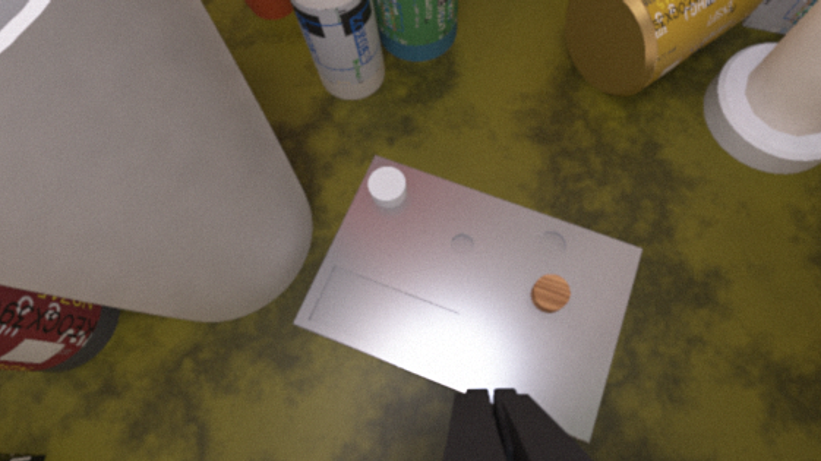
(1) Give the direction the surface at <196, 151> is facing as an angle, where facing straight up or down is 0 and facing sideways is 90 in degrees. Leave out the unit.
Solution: 88
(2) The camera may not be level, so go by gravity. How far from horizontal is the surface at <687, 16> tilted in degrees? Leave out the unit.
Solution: 47
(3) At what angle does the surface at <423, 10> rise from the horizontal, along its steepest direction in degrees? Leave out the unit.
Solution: 90
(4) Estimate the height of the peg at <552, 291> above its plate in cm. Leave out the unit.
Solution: 1.0
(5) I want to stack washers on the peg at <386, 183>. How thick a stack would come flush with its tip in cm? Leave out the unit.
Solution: 1.0
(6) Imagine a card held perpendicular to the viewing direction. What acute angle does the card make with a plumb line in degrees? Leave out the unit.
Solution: 68
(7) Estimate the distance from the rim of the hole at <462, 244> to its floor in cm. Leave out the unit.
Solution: 0.4
